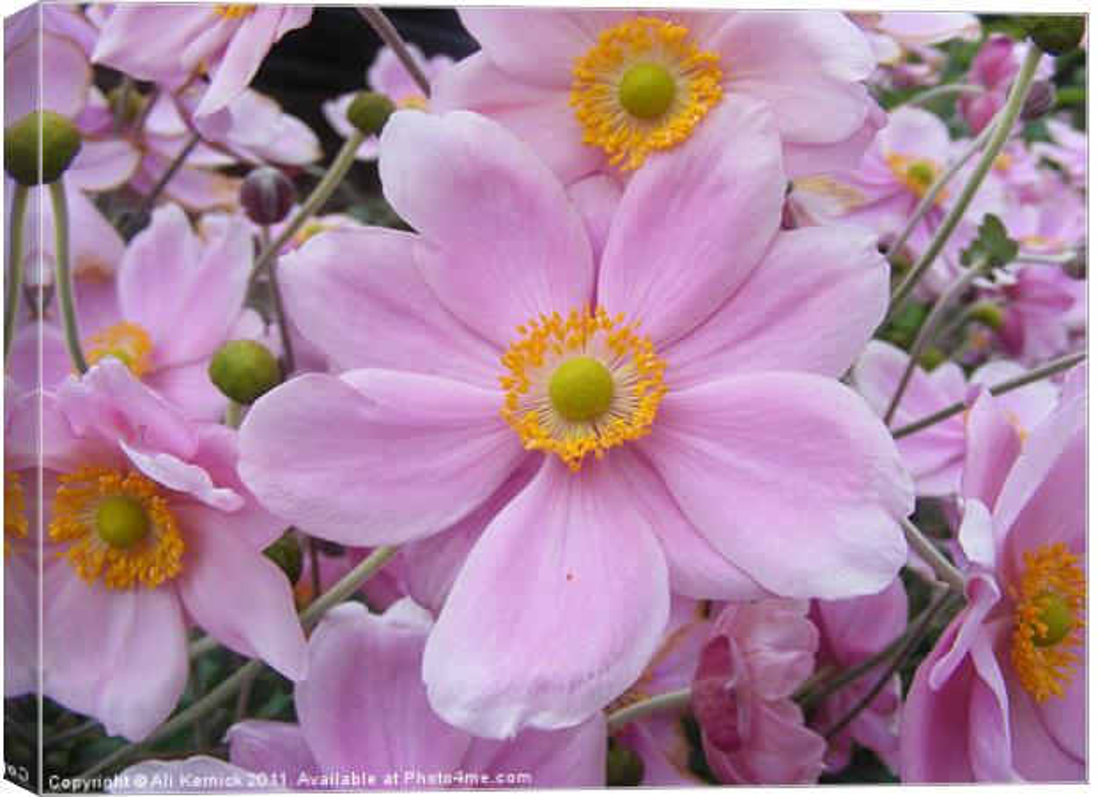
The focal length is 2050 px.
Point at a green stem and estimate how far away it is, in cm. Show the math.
Location: (974, 177)
Opposite edges: (886, 319), (1038, 50)
Apparent size = sqrt((1038 - 886)^2 + (319 - 50)^2) = 309 px
Real size ≈ 3.6 cm
Distance = focal length * real size / apparent size = 2050 * 3.6 / 309 = 23.9 cm
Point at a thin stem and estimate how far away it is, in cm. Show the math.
Location: (252, 666)
Opposite edges: (78, 776), (397, 549)
Apparent size = sqrt((397 - 78)^2 + (776 - 549)^2) = 392 px
Real size ≈ 4.3 cm
Distance = focal length * real size / apparent size = 2050 * 4.3 / 392 = 22.5 cm
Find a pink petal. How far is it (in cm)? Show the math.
Location: (374, 456)
Opposite edges: (243, 459), (523, 452)
Apparent size = sqrt((523 - 243)^2 + (459 - 452)^2) = 280 px
Real size ≈ 3.0 cm
Distance = focal length * real size / apparent size = 2050 * 3.0 / 280 = 22.0 cm
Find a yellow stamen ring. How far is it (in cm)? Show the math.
Location: (581, 385)
Opposite edges: (503, 399), (664, 367)
Apparent size = sqrt((664 - 503)^2 + (399 - 367)^2) = 164 px
Real size ≈ 1.8 cm
Distance = focal length * real size / apparent size = 2050 * 1.8 / 164 = 22.5 cm
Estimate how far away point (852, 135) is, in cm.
22.5
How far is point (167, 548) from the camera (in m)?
0.225
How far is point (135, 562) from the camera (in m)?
0.226
